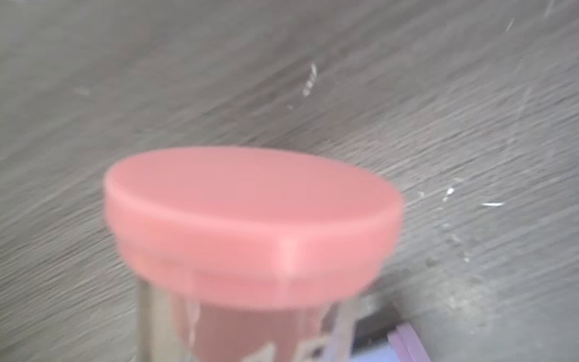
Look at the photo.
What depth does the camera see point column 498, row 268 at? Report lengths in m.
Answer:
0.18 m
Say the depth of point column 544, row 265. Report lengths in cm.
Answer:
18 cm
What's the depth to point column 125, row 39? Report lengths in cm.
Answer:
17 cm
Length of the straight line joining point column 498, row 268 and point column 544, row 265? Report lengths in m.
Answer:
0.02 m
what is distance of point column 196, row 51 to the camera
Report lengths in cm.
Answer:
17 cm
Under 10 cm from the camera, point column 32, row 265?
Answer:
nope
